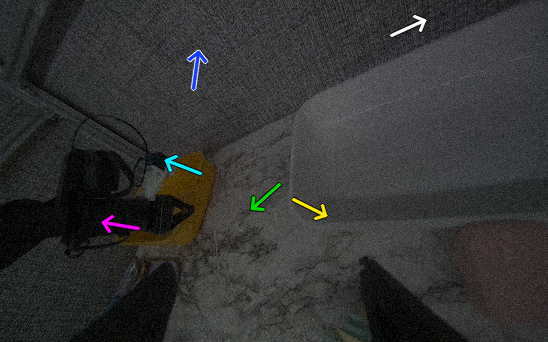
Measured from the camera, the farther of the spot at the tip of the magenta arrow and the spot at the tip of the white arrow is the spot at the tip of the white arrow.
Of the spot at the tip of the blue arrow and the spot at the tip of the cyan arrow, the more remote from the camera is the spot at the tip of the blue arrow.
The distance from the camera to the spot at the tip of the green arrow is 44.0 cm.
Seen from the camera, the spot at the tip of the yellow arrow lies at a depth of 32.5 cm.
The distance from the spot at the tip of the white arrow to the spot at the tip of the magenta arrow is 65.8 cm.
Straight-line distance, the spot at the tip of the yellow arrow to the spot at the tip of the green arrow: 17.7 cm.
